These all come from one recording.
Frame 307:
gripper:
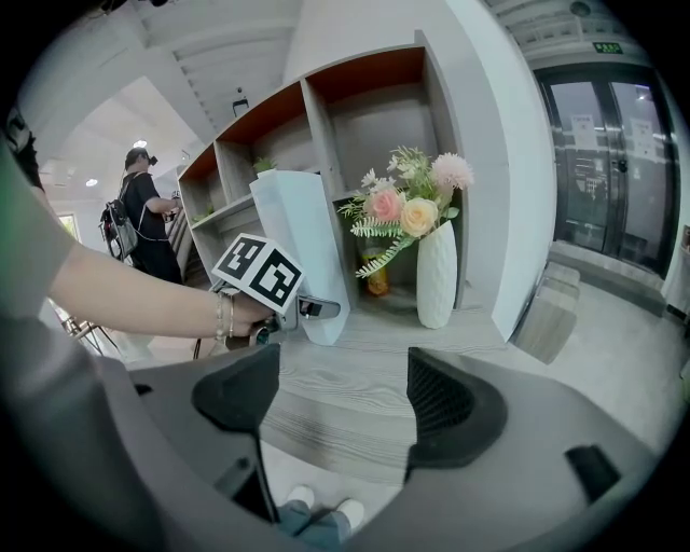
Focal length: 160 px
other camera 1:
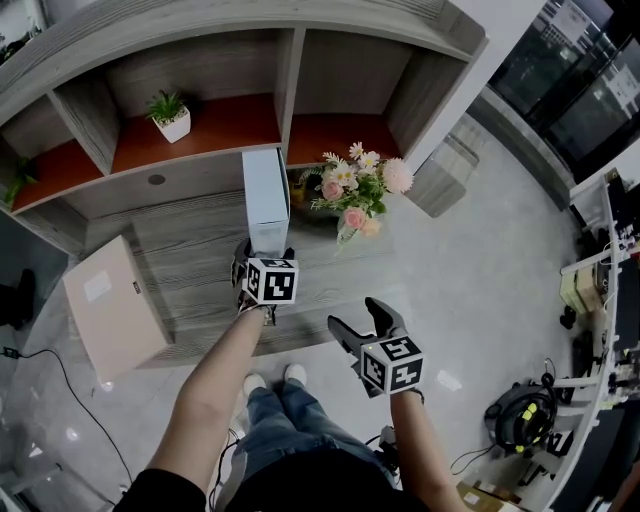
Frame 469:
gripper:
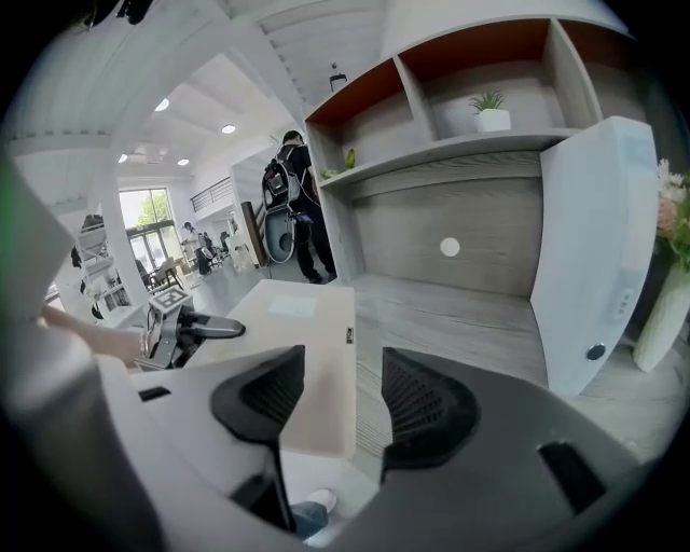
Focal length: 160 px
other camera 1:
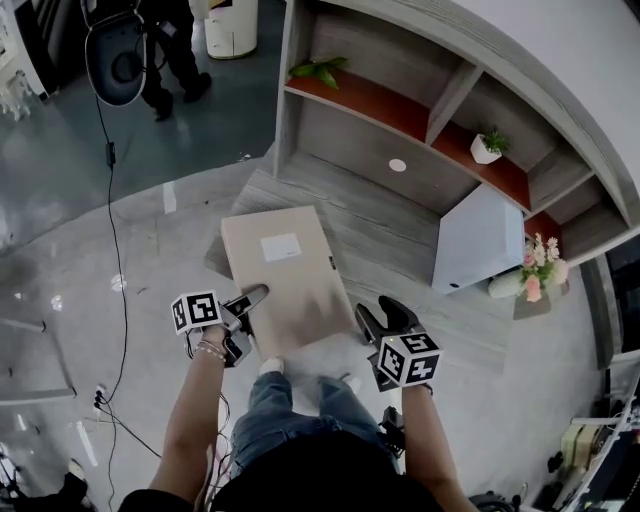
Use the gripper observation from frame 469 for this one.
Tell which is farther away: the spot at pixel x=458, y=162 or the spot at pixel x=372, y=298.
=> spot at pixel x=372, y=298
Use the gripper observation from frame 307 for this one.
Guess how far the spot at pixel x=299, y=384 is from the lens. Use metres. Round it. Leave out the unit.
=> 0.24
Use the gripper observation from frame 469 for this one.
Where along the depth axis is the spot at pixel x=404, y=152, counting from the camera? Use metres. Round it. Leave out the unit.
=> 0.25
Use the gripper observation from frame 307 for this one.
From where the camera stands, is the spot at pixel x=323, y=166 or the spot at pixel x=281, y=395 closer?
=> spot at pixel x=281, y=395
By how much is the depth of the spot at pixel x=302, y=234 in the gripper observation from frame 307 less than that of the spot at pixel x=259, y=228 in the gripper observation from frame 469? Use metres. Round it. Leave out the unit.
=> 2.69
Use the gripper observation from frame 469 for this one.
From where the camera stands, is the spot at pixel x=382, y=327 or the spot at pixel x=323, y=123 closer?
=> spot at pixel x=382, y=327
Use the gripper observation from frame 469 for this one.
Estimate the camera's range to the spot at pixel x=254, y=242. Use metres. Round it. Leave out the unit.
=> 2.80
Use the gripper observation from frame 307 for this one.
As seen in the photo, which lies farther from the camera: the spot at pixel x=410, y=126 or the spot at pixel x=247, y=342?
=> spot at pixel x=410, y=126
